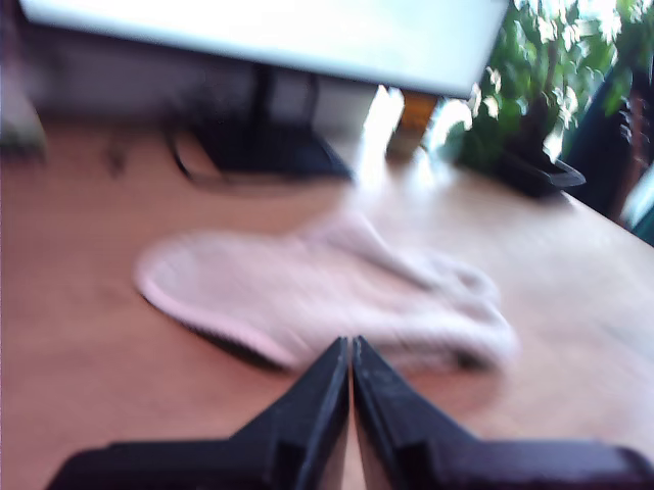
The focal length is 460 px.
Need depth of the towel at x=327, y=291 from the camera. 33.3 cm
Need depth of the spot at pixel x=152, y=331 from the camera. 28.4 cm
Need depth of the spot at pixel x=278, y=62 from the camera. 48.2 cm
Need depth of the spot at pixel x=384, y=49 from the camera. 53.5 cm
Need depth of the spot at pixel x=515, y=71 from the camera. 67.5 cm
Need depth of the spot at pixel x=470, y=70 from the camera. 62.0 cm
